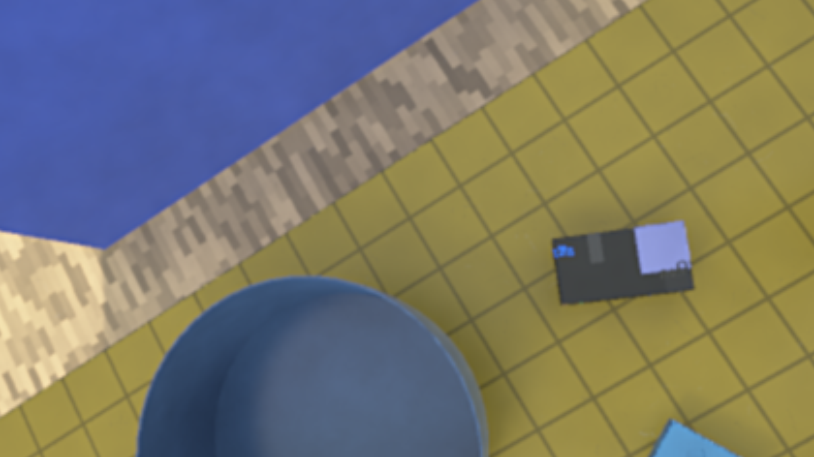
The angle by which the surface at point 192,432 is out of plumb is 4 degrees.
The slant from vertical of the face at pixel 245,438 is 90 degrees.
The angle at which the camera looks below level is 76 degrees.
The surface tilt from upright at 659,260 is 90 degrees.
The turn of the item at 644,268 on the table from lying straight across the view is 7 degrees.
